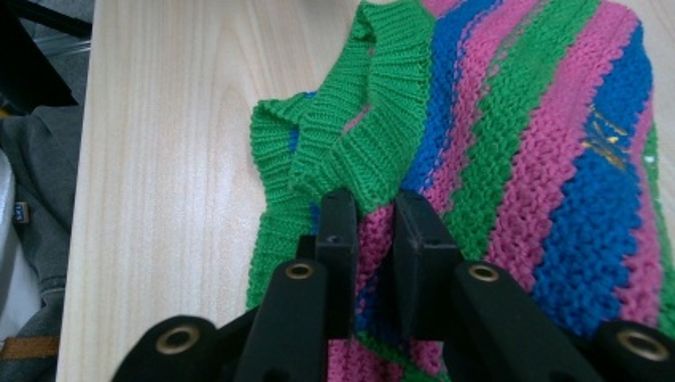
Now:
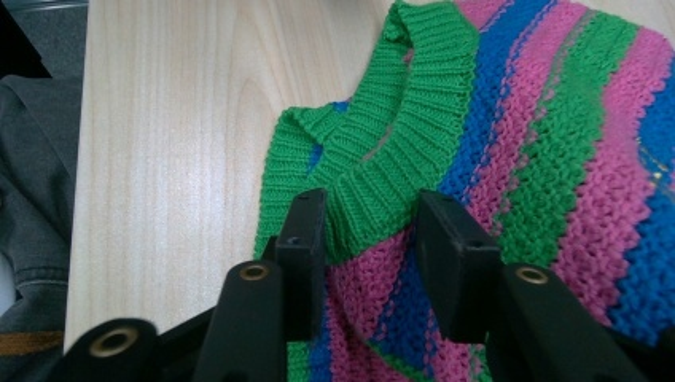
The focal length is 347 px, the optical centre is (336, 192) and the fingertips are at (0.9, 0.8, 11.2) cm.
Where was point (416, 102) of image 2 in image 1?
[380, 87]
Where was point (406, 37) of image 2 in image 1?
[372, 34]
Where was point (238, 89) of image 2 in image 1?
[219, 96]
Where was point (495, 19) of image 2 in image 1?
[455, 8]
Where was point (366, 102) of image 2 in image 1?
[337, 88]
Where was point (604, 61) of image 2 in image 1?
[560, 35]
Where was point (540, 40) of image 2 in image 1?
[495, 20]
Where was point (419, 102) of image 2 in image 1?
[383, 87]
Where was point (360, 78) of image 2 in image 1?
[329, 70]
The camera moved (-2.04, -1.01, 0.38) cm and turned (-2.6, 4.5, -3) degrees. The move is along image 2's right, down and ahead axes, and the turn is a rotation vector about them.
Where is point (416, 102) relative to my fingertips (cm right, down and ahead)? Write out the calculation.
In image 1: (380, 87)
Lens distortion: small
With the camera's turn undone = (380, 87) rotated by (2.6, -4.5, 3) degrees = (359, 72)
Disparity in x = 359 - 416 = -57 px
Pixels from centre = 359 - 336 = 23 px
Depth = (focal length × move right - pixels from centre × move ahead) / disparity = (347 × (-2.04) - 23 × 0.38) / (-57) = (-707.88 - 8.74) / (-57) = -716.62 / (-57) = 12.6 cm
Right of the camera = (x - centre x) × depth / focal length = (416 - 336) × 12.6 / 347 = 2.9 cm
Down from the camera = (y - centre y) × depth / focal length = (102 - 192) × 12.6 / 347 = -3.3 cm
Offset = (right, down, depth) - fingertips = (2.9, -3.3, 12.6) - (0.9, 0.8, 11.2) = (2.0, -4.1, 1.4) cm
Would closing now pinch that exact spot? no
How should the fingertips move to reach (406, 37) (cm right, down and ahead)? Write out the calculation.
In image 1: (372, 34)
Lens distortion: small
With the camera's turn undone = (372, 34) rotated by (2.6, -4.5, 3) degrees = (354, 17)
Disparity in x = 354 - 406 = -52 px
Pixels from centre = 354 - 336 = 18 px
Depth = (focal length × move right - pixels from centre × move ahead) / disparity = (347 × (-2.04) - 18 × 0.38) / (-52) = (-707.88 - 6.84) / (-52) = -714.72 / (-52) = 13.7 cm
Right of the camera = (x - centre x) × depth / focal length = (406 - 336) × 13.7 / 347 = 2.8 cm
Down from the camera = (y - centre y) × depth / focal length = (37 - 192) × 13.7 / 347 = -6.1 cm
Offset = (right, down, depth) - fingertips = (2.8, -6.1, 13.7) - (0.9, 0.8, 11.2) = (1.9, -6.9, 2.5) cm
Would closing now pinch that exact spot? no
